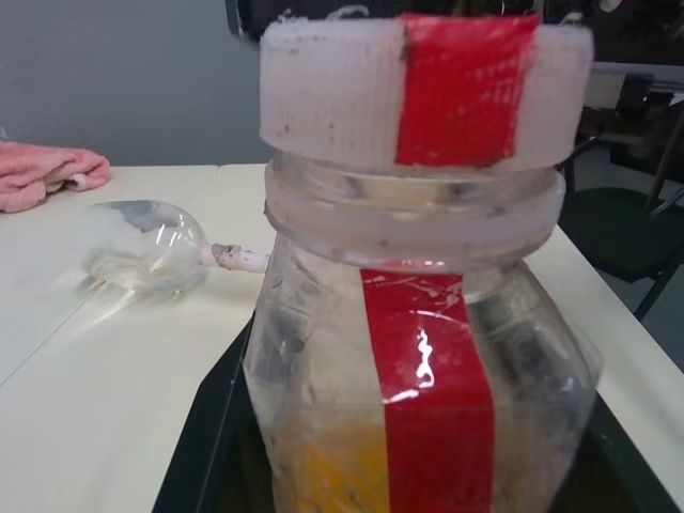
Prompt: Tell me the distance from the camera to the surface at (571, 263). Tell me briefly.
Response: Around 36.8cm.

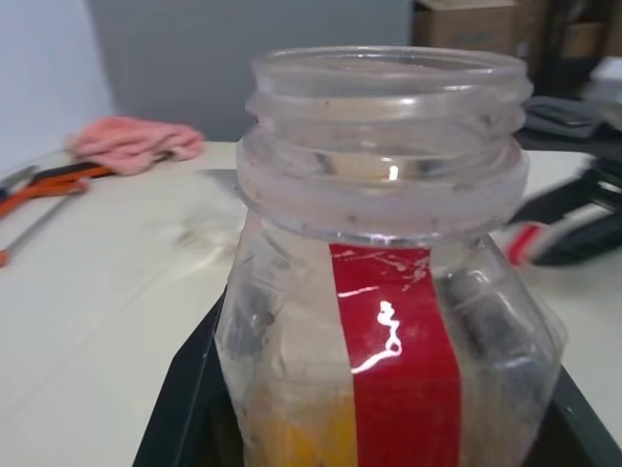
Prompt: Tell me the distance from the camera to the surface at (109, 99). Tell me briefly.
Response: Around 84.3cm.

